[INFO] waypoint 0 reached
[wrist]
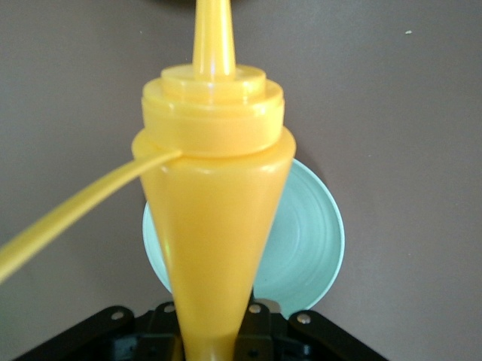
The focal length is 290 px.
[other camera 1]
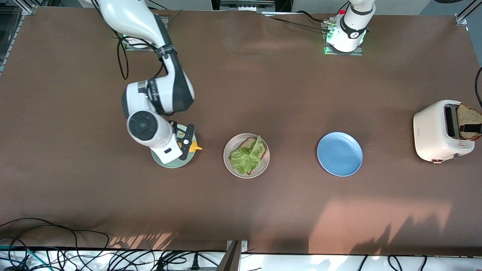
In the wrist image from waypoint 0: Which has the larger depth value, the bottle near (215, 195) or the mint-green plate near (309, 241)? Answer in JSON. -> {"result": "mint-green plate"}
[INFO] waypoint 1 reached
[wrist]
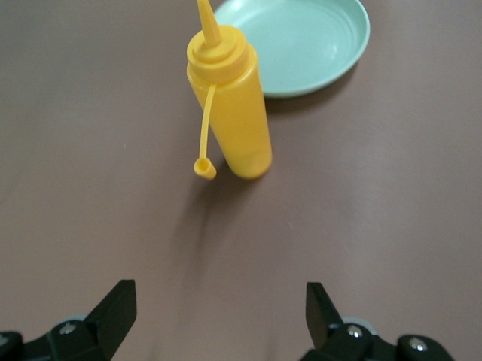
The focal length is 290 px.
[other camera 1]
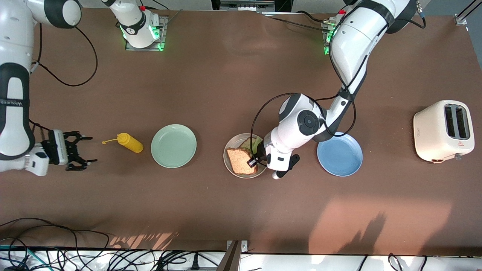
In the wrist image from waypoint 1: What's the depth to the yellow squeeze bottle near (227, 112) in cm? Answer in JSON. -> {"result_cm": 19.8}
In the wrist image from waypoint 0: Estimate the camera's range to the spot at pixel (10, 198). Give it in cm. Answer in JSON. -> {"result_cm": 34.5}
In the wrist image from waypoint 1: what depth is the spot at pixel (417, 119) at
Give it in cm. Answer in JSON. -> {"result_cm": 29.9}
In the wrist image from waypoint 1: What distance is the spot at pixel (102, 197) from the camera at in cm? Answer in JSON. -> {"result_cm": 32.2}
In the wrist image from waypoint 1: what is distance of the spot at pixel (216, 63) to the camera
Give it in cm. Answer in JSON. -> {"result_cm": 17.1}
